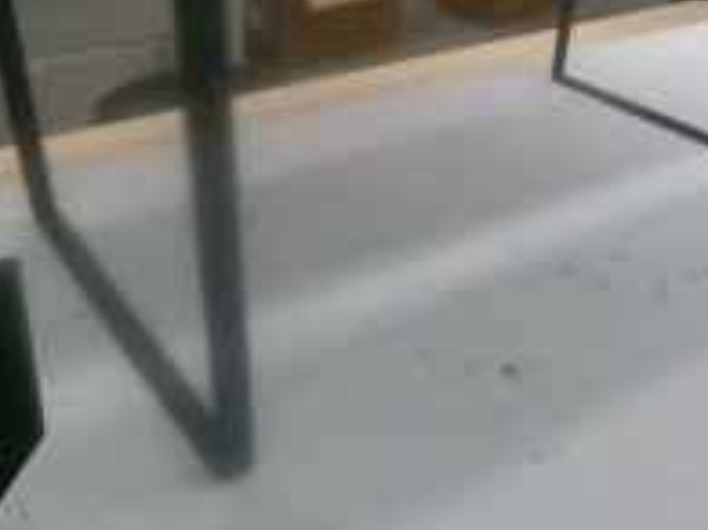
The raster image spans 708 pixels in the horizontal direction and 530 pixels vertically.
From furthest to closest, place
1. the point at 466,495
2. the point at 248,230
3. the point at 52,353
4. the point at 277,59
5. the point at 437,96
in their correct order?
the point at 277,59 > the point at 437,96 > the point at 248,230 > the point at 52,353 > the point at 466,495

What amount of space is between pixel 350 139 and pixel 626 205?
157 mm

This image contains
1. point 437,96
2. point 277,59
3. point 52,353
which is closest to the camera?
point 52,353

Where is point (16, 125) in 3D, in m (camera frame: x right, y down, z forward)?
(-0.155, -0.064, 0.357)

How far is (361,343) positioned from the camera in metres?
0.306

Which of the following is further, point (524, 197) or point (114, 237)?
point (524, 197)

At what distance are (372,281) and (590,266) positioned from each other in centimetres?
9.9

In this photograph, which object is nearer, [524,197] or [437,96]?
[524,197]

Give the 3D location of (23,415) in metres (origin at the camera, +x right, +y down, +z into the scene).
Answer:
(-0.038, 0.017, 0.089)

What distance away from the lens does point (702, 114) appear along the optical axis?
0.512m

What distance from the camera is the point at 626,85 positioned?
54.9cm

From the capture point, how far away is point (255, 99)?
50.3 centimetres

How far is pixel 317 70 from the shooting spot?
2.467 metres

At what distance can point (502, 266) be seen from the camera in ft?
1.160

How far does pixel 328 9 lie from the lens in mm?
2418

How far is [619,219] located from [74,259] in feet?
0.850

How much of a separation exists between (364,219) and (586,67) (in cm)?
28.2

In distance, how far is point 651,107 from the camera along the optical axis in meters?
0.517

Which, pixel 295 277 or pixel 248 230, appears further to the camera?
pixel 248 230

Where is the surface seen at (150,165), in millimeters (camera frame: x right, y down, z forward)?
(-110, -54, 423)

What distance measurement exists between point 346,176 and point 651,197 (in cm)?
15.9

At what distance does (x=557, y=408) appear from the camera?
280 mm

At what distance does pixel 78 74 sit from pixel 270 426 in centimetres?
218.6
